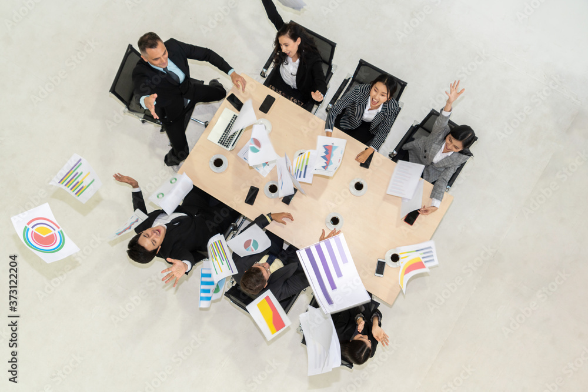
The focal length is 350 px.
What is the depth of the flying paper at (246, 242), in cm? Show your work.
Opposite edges: (233, 252), (265, 231)
Real size across the view ≈ 25.6 cm
Size in the image = √((265 - 233)² + (252 - 231)²) = 38 px
Depth = focal length × real size / size in the image = 350 × 25.6 / 38 = 235.8 cm
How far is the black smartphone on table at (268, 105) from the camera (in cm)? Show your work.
Opposite edges: (271, 96), (262, 111)
Real size across the view ≈ 13.1 cm
Size in the image = √((271 - 262)² + (111 - 96)²) = 17 px
Depth = focal length × real size / size in the image = 350 × 13.1 / 17 = 269.7 cm
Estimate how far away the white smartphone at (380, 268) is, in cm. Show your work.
Opposite edges: (382, 259), (378, 276)
Real size across the view ≈ 12.4 cm
Size in the image = √((382 - 378)² + (276 - 259)²) = 17 px
Depth = focal length × real size / size in the image = 350 × 12.4 / 17 = 255.3 cm
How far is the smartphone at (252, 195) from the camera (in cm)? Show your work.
Opposite edges: (255, 186), (248, 204)
Real size across the view ≈ 13.2 cm
Size in the image = √((255 - 248)² + (204 - 186)²) = 19 px
Depth = focal length × real size / size in the image = 350 × 13.2 / 19 = 243.2 cm
